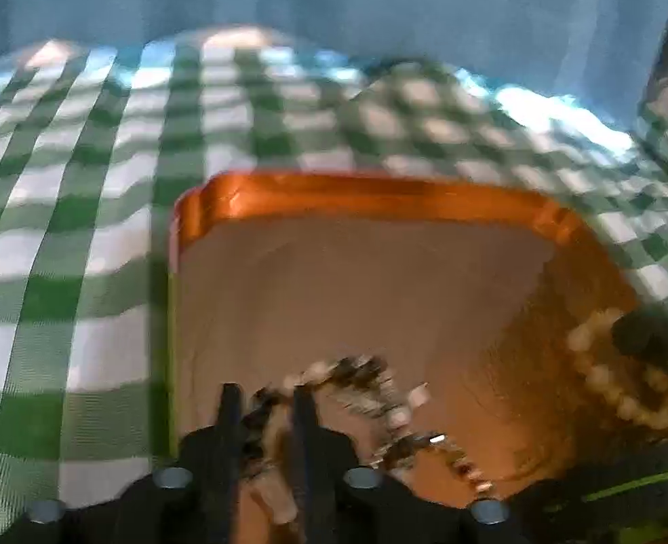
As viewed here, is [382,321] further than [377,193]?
No

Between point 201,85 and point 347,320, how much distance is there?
9.63 inches

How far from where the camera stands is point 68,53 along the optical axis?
0.32m

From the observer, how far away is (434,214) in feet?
0.77

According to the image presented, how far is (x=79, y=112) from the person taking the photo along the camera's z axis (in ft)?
0.82

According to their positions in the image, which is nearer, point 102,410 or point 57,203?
point 102,410

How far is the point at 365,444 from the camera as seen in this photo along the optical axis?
13.4 centimetres

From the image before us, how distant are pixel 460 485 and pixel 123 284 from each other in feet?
0.49

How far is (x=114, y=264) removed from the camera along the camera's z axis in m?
0.16

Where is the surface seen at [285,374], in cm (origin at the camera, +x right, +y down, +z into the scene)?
(-1.7, 3.7, 14.7)

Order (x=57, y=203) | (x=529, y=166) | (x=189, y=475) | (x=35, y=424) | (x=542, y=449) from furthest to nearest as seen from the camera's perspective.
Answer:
(x=529, y=166) > (x=57, y=203) > (x=542, y=449) > (x=35, y=424) > (x=189, y=475)

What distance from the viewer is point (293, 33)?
0.36 meters

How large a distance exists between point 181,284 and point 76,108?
205 mm

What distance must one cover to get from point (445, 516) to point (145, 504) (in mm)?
56

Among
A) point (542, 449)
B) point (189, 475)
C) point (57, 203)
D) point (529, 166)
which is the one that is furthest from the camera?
point (529, 166)

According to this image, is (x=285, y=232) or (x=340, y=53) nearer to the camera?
(x=285, y=232)

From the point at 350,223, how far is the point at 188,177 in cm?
8.8

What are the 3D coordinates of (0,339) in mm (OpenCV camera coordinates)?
(-128, 26, 123)

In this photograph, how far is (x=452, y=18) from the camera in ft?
1.10

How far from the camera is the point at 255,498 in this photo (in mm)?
112

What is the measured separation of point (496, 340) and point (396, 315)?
1.94 inches

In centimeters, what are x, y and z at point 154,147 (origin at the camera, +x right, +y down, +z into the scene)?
(-10.5, -7.7, 22.7)

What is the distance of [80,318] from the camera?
139mm
